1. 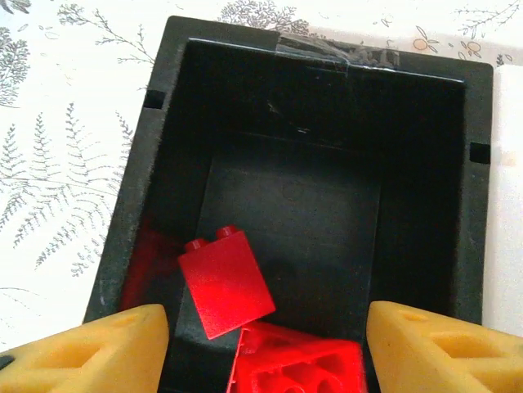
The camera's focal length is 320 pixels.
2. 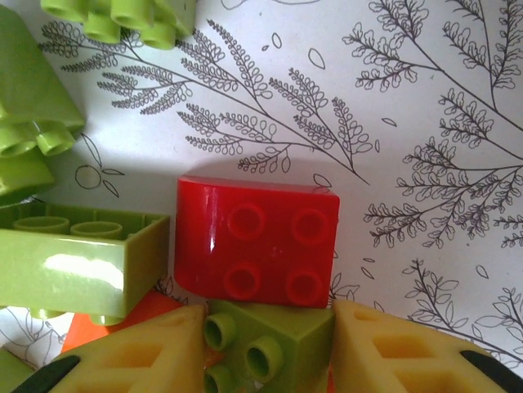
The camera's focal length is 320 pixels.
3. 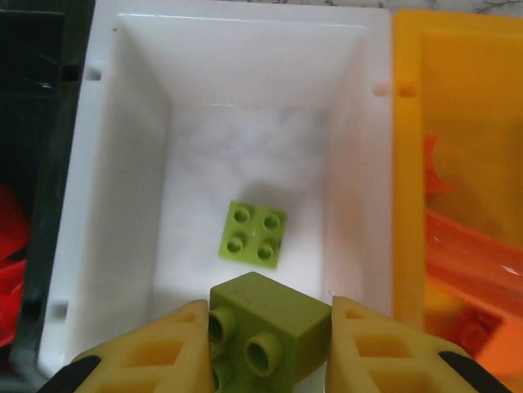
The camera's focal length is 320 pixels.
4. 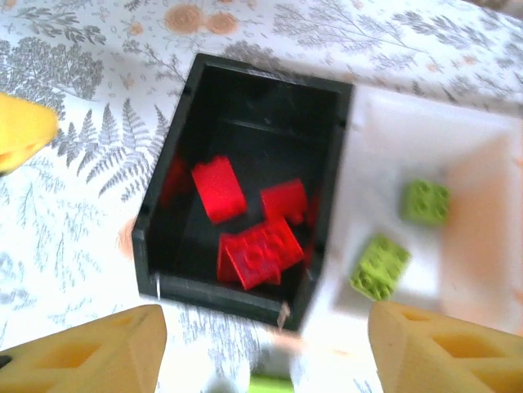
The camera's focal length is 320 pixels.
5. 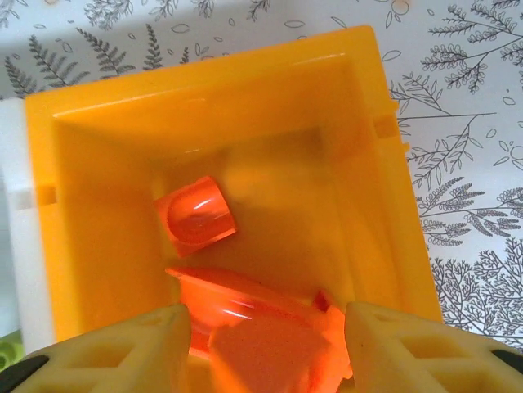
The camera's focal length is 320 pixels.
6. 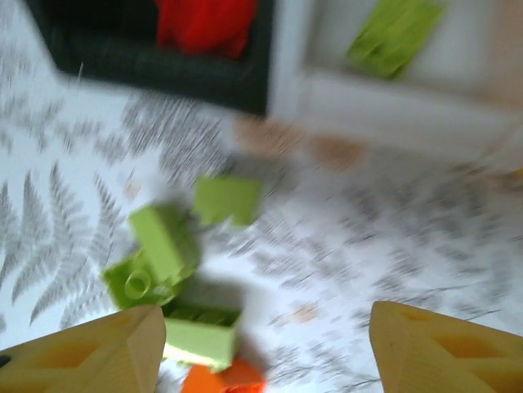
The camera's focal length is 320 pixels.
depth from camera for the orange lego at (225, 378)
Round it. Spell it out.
seventeen centimetres
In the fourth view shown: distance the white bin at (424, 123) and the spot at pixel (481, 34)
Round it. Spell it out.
twenty centimetres
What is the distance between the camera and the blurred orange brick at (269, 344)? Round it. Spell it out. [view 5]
twelve centimetres
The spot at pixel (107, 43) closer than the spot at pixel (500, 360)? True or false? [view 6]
false
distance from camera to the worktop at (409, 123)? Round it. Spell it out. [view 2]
ten centimetres
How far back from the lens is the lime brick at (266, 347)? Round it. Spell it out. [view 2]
seven centimetres
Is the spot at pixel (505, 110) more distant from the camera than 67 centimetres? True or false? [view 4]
false
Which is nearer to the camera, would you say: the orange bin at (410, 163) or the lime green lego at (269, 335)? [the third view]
the lime green lego
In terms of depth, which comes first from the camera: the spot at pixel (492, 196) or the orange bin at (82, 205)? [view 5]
the orange bin at (82, 205)
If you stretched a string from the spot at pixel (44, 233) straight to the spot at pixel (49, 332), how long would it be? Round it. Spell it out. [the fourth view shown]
eight centimetres
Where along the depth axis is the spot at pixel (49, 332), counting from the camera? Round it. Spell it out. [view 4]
twenty-five centimetres
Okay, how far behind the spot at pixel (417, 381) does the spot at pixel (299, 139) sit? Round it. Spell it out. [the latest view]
twelve centimetres
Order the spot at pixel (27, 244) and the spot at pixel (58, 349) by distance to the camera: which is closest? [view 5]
the spot at pixel (58, 349)
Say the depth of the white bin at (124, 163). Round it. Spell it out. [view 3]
fourteen centimetres
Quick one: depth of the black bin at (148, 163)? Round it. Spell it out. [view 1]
ten centimetres
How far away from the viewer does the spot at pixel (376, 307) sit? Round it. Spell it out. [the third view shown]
eleven centimetres
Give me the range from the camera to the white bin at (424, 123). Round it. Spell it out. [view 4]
twenty-four centimetres
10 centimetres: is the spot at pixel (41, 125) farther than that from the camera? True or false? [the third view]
true
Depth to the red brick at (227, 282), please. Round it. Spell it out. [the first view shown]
fourteen centimetres
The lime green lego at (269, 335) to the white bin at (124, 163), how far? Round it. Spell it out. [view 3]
ten centimetres
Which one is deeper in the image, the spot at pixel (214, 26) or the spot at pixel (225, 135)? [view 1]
the spot at pixel (225, 135)
